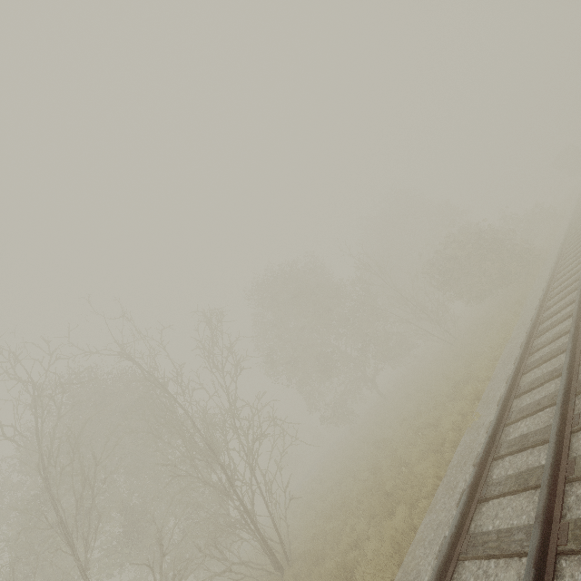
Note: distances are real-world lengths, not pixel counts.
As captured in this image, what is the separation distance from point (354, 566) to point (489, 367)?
812 centimetres

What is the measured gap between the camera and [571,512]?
343 cm

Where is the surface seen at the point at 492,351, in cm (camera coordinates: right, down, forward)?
(850, 258, 1222)

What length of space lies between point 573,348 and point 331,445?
3298 cm

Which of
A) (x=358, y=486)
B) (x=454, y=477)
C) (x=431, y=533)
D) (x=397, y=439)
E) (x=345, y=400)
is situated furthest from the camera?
(x=345, y=400)

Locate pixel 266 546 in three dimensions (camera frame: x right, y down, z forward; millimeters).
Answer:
(-911, 9677, 11000)

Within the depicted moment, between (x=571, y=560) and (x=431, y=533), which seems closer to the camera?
(x=571, y=560)

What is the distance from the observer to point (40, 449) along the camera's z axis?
10328mm

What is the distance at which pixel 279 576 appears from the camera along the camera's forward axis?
10.6 metres

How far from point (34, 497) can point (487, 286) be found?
27.9m

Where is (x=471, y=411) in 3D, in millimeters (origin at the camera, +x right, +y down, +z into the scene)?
(5669, 3794, 9094)

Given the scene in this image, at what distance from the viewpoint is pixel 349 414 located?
1033 inches

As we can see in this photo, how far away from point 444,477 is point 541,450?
2914 millimetres

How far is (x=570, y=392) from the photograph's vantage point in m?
5.07

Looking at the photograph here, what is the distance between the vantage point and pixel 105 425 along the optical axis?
17.4 metres

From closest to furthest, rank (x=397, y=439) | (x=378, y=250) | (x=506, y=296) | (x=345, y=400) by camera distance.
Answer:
(x=397, y=439) → (x=506, y=296) → (x=345, y=400) → (x=378, y=250)

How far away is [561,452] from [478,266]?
18.4 meters

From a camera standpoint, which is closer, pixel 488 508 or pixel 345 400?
pixel 488 508

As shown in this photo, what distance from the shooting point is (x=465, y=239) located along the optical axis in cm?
2027

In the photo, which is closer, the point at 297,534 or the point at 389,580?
the point at 389,580
